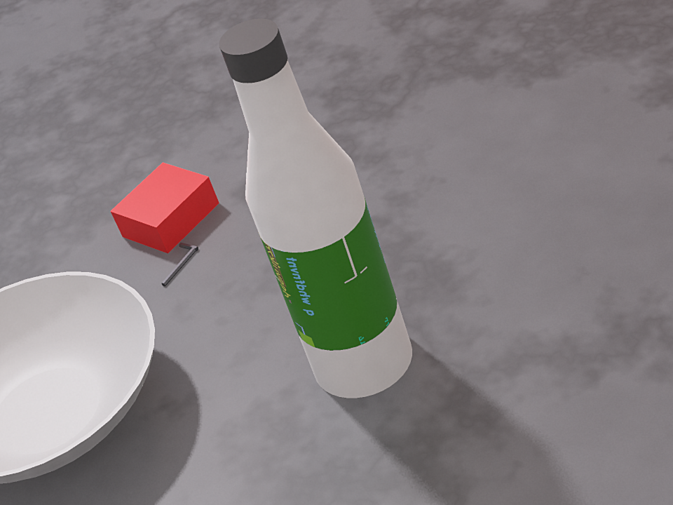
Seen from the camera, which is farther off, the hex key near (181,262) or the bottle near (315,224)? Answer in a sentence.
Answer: That's the hex key.
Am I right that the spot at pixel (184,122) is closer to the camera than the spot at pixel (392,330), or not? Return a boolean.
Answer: False
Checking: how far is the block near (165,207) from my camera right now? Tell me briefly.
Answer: 96.3cm or so.
